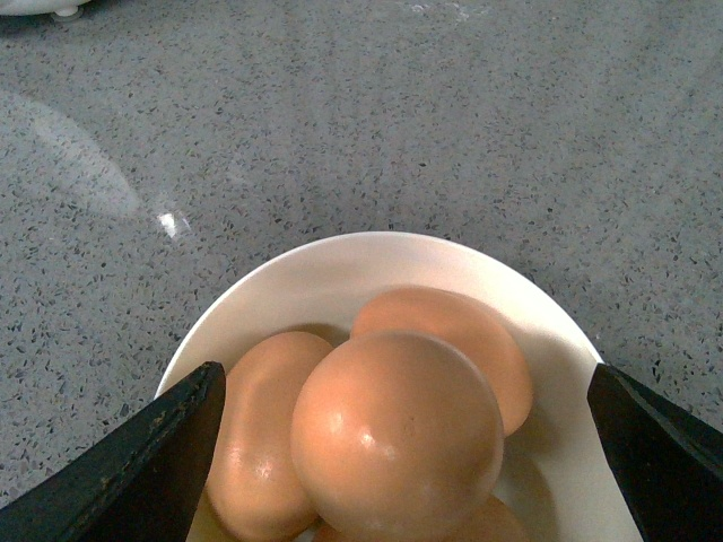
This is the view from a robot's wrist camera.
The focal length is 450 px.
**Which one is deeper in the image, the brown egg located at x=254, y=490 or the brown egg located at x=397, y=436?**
the brown egg located at x=254, y=490

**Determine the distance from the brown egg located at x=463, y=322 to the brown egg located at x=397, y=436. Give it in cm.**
approximately 5.3cm

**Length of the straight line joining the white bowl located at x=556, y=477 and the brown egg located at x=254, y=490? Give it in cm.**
approximately 8.1cm

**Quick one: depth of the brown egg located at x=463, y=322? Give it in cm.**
approximately 12.6cm

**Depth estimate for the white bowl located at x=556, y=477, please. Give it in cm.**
approximately 12.2cm

